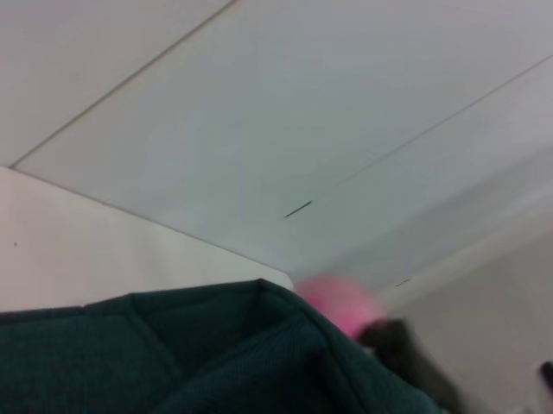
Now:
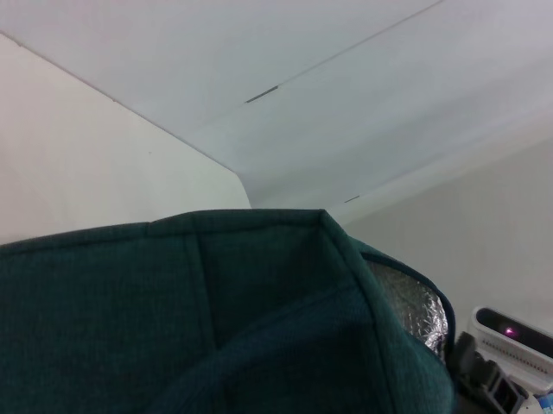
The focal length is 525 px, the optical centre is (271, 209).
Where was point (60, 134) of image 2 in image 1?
[136, 267]
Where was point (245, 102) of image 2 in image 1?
[284, 216]
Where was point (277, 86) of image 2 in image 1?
[311, 201]
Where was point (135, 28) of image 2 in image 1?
[190, 178]
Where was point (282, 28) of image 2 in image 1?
[307, 162]
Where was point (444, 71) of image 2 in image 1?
[461, 170]
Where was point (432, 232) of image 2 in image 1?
[489, 309]
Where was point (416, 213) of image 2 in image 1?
[470, 291]
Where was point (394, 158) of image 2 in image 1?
[435, 243]
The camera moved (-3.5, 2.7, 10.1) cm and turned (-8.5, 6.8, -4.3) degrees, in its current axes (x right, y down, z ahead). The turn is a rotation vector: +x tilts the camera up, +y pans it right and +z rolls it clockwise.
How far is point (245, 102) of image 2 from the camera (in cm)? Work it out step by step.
Same point in image 1: (284, 216)
Lens distortion: small
With the camera's turn undone = (284, 216) rotated by (8.5, -6.8, 4.3) degrees = (224, 136)
Shift in y = 136 − 102 = 34 px
Pixels from centre = 136 − 209 = -73 px
Depth = (focal length × move down − pixels from centre × move ahead) ÷ shift = (525 × 2.7 − (-73) × 10.1) ÷ 34 = (1417.5 − (-737.3)) ÷ 34 = 2154.8 ÷ 34 = 63.4 cm
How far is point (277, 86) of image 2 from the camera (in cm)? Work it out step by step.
Same point in image 1: (311, 201)
Lens distortion: small
With the camera's turn undone = (311, 201) rotated by (8.5, -6.8, 4.3) degrees = (252, 123)
Shift in y = 123 − 86 = 37 px
Pixels from centre = 123 − 209 = -86 px
Depth = (focal length × move down − pixels from centre × move ahead) ÷ shift = (525 × 2.7 − (-86) × 10.1) ÷ 37 = (1417.5 − (-868.6)) ÷ 37 = 2286.1 ÷ 37 = 61.8 cm
